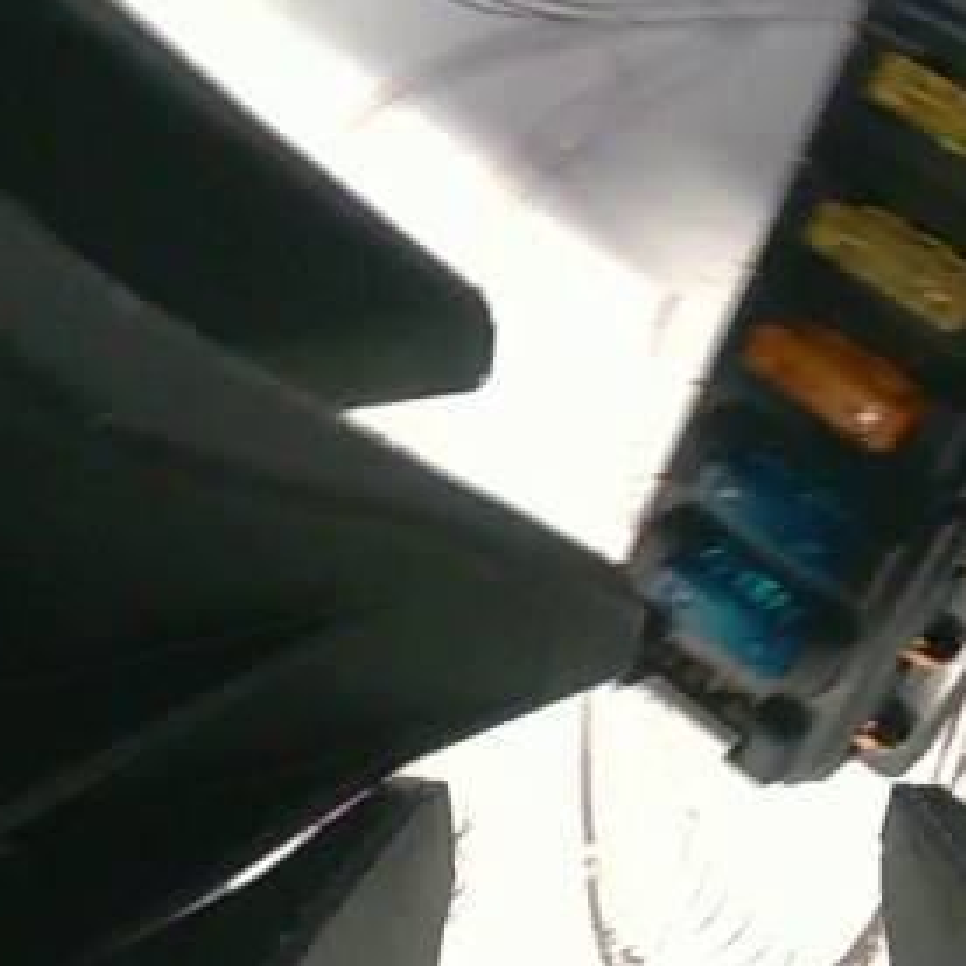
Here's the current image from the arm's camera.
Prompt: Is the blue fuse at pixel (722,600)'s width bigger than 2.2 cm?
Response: No.

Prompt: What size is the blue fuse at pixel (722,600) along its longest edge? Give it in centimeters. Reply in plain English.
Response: The length of the blue fuse at pixel (722,600) is about 1.9 cm.

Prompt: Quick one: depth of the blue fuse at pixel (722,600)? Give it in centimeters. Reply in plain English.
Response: The distance from the camera to the blue fuse at pixel (722,600) is 16.6 cm.

